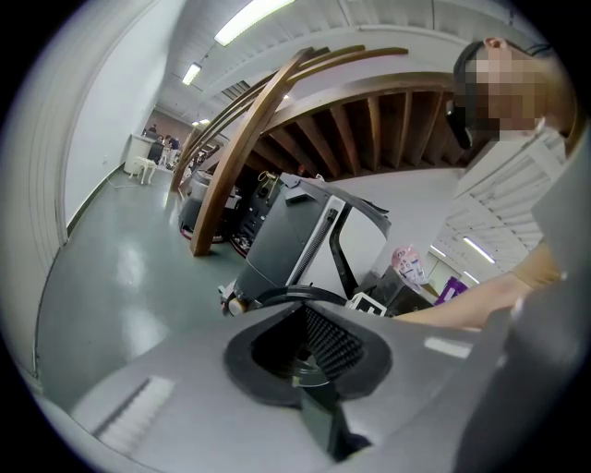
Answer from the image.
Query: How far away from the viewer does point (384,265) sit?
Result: 1.67 metres.
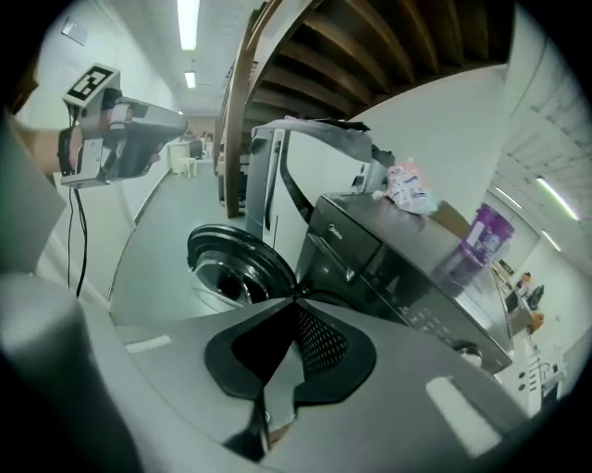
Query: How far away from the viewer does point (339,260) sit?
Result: 0.32 metres.
